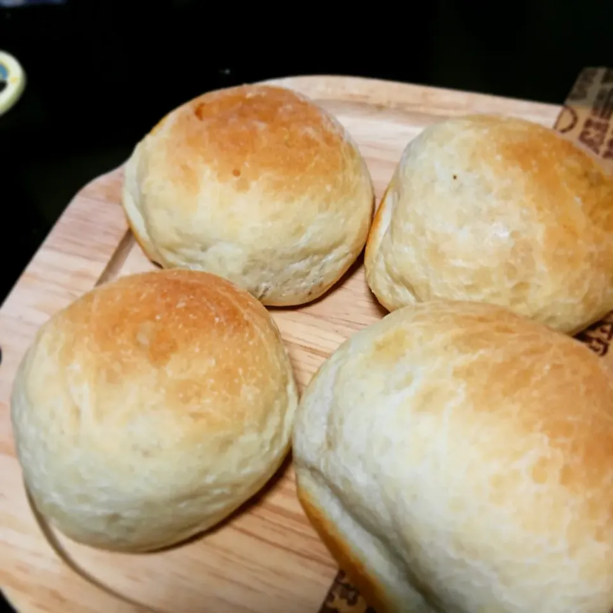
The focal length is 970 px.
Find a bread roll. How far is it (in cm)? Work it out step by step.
Location: (152, 408)
Edges: (39, 510), (265, 311)
Apparent size = √((265 − 39)² + (510 − 311)²) = 301 px
Actual size ≈ 8.2 cm
Depth = focal length × actual size / apparent size = 970 × 8.2 / 301 = 26.4 cm
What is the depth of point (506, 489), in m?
0.235
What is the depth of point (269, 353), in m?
0.280
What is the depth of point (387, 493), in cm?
24.4
